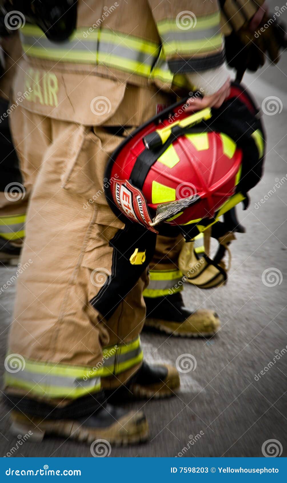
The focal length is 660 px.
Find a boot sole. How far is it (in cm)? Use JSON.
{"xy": [81, 430], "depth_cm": 148.4}
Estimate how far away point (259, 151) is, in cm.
143.0
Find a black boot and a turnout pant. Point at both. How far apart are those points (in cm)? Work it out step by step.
Black boot: at (82, 424), depth ≈ 149.1 cm
Turnout pant: at (72, 268), depth ≈ 144.5 cm
Offset across the image ≈ 35.7 cm
Depth offset = 149.1 − 144.5 = 4.6 cm
Straight-line distance = √(offset across the image² + depth offset²) = √(35.7² + 4.6²) = 36.0 cm
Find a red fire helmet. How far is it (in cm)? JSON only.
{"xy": [173, 170], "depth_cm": 135.3}
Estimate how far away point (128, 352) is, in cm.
163.8
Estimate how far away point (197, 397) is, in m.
1.700
